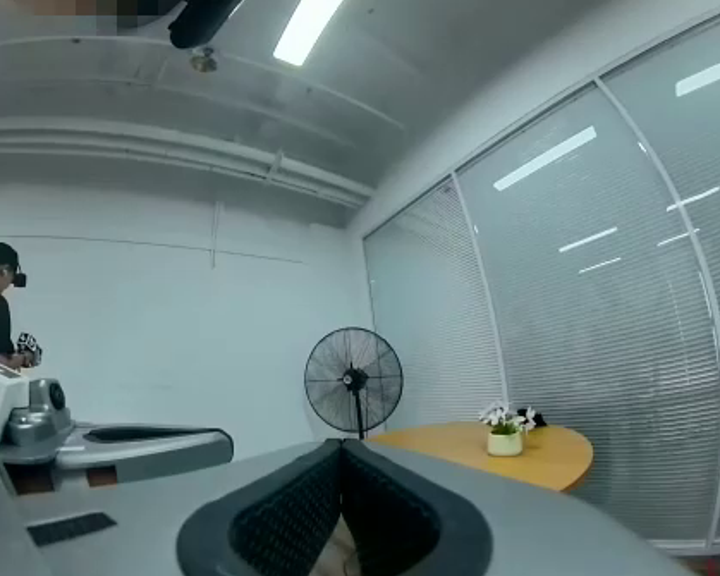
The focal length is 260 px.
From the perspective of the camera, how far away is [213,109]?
6.924 feet

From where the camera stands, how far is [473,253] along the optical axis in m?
1.641

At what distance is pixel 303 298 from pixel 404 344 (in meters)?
0.977

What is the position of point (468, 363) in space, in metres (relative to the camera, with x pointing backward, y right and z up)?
(-1.560, 0.698, -0.473)

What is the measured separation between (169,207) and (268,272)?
1.046 metres

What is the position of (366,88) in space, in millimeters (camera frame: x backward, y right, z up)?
(-2218, 94, 1941)

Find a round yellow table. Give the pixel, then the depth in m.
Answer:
(554, 458), 0.634 m

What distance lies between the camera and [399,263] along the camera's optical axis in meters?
2.186

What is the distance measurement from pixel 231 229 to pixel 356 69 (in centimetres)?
186.1

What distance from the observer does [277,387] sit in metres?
1.892

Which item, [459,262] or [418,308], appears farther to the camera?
[418,308]

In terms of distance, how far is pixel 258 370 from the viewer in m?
1.858

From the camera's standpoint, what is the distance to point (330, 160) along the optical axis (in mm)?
2906

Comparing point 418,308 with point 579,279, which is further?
point 418,308

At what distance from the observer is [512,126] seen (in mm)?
1436

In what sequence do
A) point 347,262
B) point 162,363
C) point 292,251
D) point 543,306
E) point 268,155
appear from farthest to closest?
point 347,262, point 292,251, point 268,155, point 162,363, point 543,306

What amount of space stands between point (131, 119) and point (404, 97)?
2.624 metres

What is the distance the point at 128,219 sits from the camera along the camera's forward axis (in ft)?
5.266
